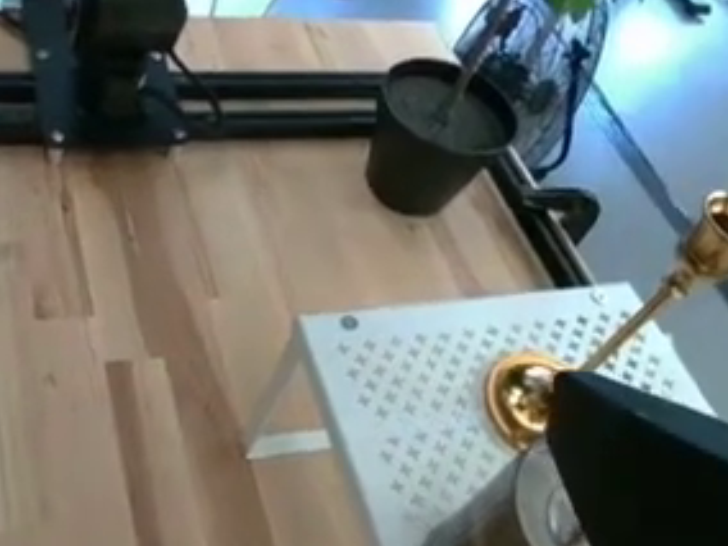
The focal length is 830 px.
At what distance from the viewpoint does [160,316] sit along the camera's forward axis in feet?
2.029

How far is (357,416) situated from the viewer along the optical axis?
17.18 inches

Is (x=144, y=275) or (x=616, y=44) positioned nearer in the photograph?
(x=144, y=275)

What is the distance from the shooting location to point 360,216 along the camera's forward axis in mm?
758

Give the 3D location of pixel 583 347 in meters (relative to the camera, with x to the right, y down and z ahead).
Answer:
(0.125, 0.043, 0.521)

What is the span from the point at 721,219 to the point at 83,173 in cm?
49.6

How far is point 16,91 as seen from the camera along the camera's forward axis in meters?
0.692

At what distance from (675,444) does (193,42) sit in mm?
810

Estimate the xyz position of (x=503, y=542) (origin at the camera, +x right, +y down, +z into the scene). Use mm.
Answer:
(51, 102, 333)

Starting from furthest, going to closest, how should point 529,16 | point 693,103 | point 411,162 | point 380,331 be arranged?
point 693,103
point 529,16
point 411,162
point 380,331

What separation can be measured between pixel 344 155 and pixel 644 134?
2012 mm

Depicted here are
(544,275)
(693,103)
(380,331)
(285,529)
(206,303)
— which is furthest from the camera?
(693,103)

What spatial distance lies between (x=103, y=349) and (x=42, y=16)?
366mm

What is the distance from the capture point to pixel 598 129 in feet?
8.383

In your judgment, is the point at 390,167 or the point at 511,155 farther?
the point at 511,155

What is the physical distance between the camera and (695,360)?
6.779 feet

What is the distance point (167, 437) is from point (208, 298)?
0.417 ft

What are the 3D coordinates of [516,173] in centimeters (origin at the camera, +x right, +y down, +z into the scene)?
(14.1, -9.6, 83.8)

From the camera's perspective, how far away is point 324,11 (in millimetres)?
2531

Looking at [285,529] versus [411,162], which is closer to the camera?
[285,529]

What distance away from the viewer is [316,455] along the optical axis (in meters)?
0.593

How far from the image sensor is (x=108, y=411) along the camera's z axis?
55.5 cm

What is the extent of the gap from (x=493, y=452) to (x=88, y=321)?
1.008 feet
